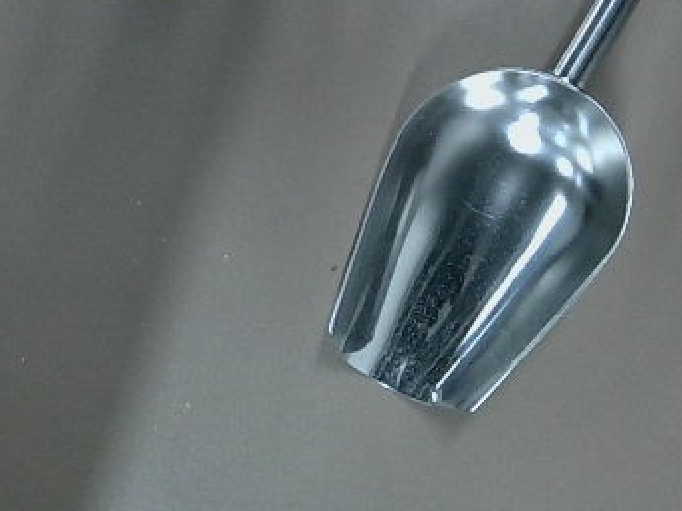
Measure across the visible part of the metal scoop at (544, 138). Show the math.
Actual span ≈ 8.1 cm
Endpoints: (470, 76), (629, 208)
Span in the image = √((629 - 470)² + (208 - 76)²) = 207 px
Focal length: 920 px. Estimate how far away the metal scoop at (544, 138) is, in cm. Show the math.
Distance from the camera = focal length · actual span / span in the image = 920 · 8.1 / 207 = 36.0 cm
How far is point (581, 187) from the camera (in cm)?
36.7
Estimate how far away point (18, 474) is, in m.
0.379
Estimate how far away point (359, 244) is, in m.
0.378
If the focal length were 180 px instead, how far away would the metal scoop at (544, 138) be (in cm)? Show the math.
Distance from the camera = focal length · actual span / span in the image = 180 · 8.1 / 207 = 7.0 cm
